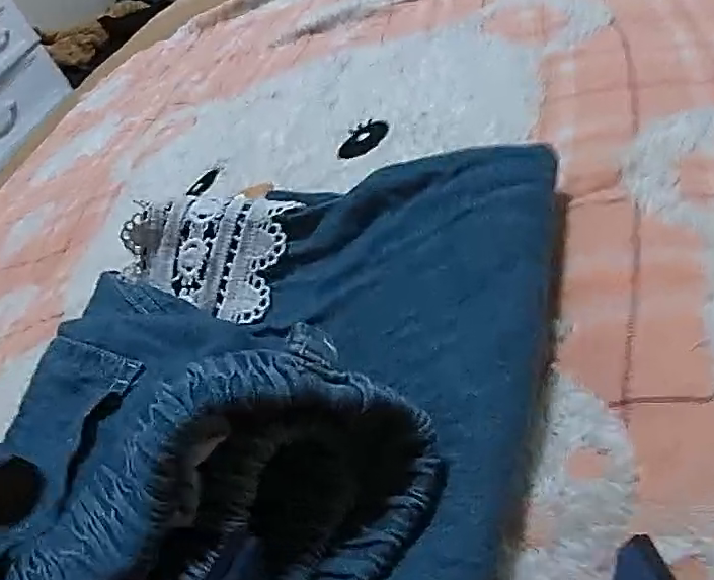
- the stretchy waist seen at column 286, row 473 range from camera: 13 cm
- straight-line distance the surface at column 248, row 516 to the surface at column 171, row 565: 2 cm
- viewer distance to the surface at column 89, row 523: 12 cm
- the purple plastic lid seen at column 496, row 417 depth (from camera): No purple plastic lid visible
